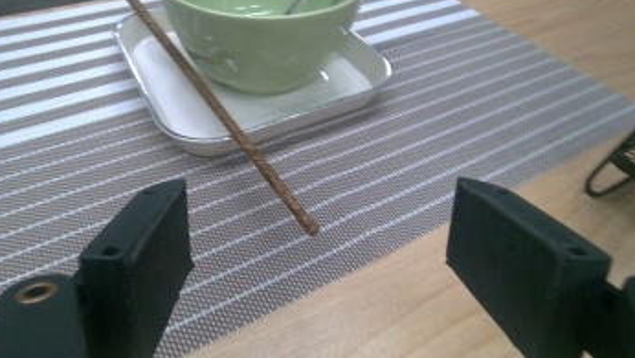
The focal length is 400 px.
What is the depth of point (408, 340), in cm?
16.1
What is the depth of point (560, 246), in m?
0.070
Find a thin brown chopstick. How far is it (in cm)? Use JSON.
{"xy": [267, 171], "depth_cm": 18.4}
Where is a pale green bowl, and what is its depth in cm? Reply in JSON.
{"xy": [261, 48], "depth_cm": 20.6}
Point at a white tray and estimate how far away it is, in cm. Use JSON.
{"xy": [351, 81], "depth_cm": 26.7}
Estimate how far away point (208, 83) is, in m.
0.260
